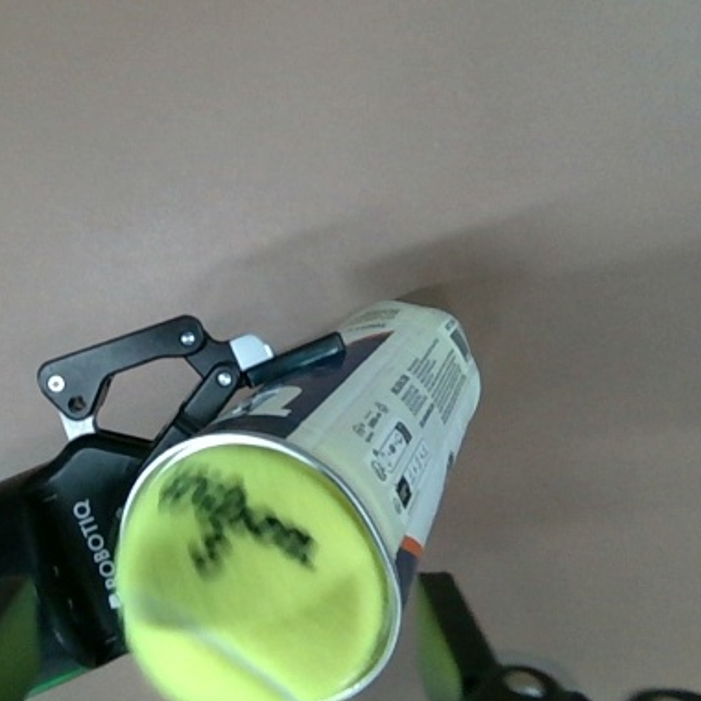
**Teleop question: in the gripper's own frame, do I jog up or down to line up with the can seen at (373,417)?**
up

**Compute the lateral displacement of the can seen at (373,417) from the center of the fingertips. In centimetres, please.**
right by 3.5 cm

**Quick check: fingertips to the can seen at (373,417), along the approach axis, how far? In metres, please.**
0.013 m

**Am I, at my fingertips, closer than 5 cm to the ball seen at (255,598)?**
yes

